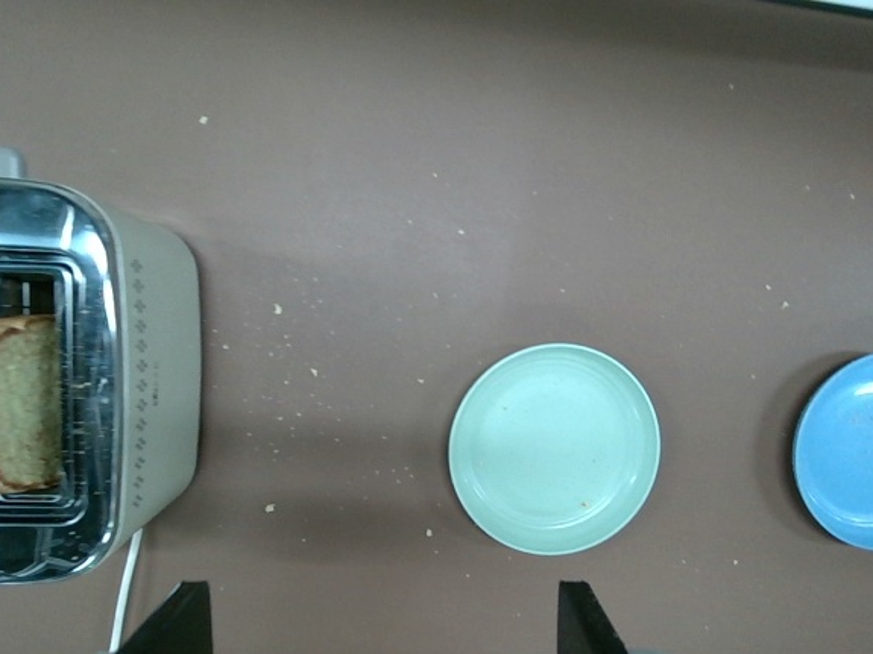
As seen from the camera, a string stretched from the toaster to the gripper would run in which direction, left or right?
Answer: right
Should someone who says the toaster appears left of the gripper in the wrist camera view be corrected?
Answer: no
